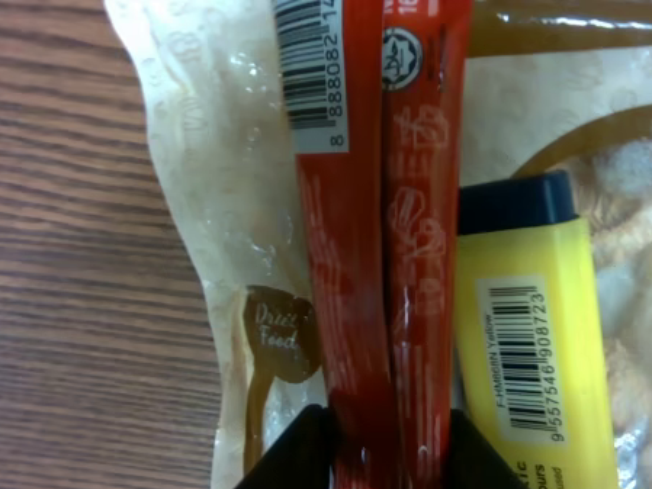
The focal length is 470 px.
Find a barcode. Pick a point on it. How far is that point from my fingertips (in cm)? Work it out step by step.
Where the fingertips would meet: at (387, 431), depth ≈ 9.5 cm
Barcode: at (514, 298), depth ≈ 8.5 cm
Ahead = object depth - fingertip depth = 8.5 - 9.5 = -1.0 cm
Right of the fingertips ≈ 2.3 cm
Down from the fingertips ≈ -2.8 cm
Total distance = sqrt(ahead^2 + right^2 + down^2) = sqrt((-1.0)^2 + 2.3^2 + (-2.8)^2) = 3.8 cm
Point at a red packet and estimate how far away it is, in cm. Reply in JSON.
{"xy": [427, 23], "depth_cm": 7.2}
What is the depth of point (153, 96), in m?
0.107
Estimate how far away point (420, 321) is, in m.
0.077
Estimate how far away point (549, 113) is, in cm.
10.4
